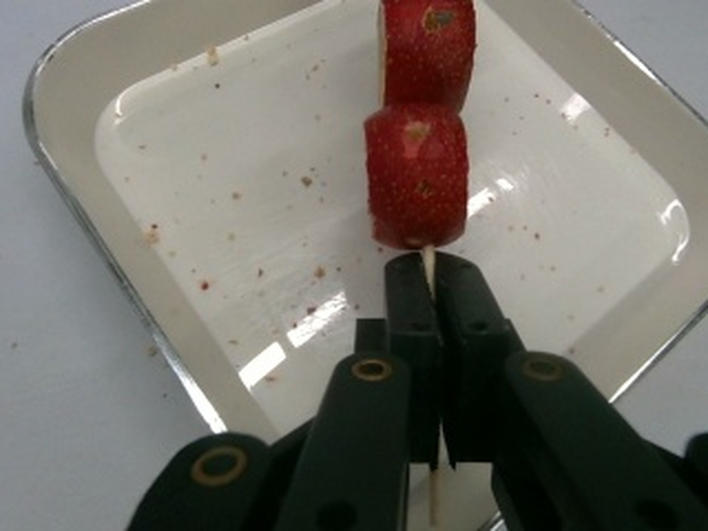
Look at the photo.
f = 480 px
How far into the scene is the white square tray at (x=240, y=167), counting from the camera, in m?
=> 0.131
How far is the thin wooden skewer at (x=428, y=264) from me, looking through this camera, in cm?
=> 9.5
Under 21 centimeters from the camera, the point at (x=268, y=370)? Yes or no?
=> Yes.
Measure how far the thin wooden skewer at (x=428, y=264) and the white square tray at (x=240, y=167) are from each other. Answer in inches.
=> 2.5
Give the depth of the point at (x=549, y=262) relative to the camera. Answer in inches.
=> 5.1
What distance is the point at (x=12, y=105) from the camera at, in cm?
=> 13.5
